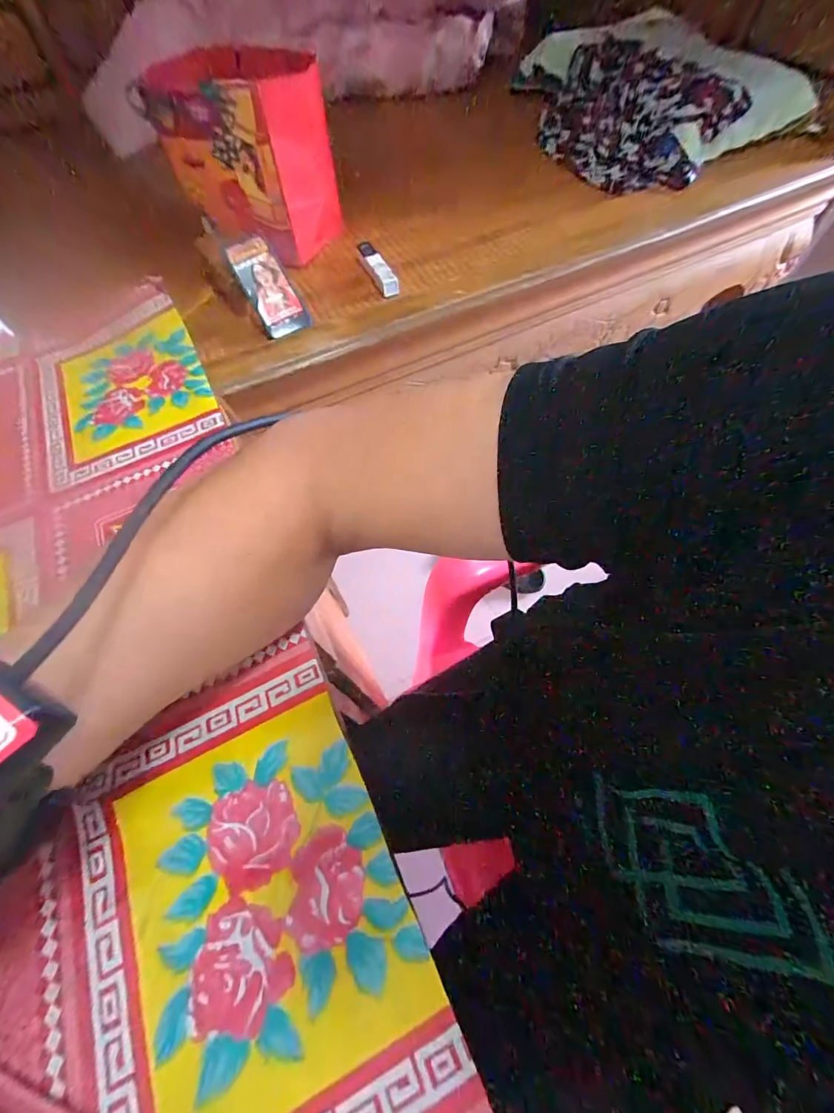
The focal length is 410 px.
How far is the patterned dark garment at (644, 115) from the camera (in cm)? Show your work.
Edge pixels: (545, 96), (699, 166)
Real size ~ 36.0 cm
Size in pixels = sqrt((699 - 545)**2 + (166 - 96)**2) = 169 px
Depth = focal length * real size / size in pixels = 410 * 36.0 / 169 = 87.3 cm
